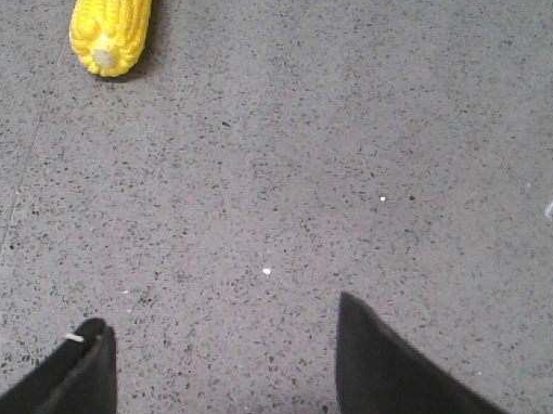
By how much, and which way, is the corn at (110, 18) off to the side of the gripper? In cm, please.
Left 7.5 cm
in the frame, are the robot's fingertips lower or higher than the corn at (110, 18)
Lower
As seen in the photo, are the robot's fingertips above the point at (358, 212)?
No
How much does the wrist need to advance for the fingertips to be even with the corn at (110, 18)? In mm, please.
Approximately 268 mm
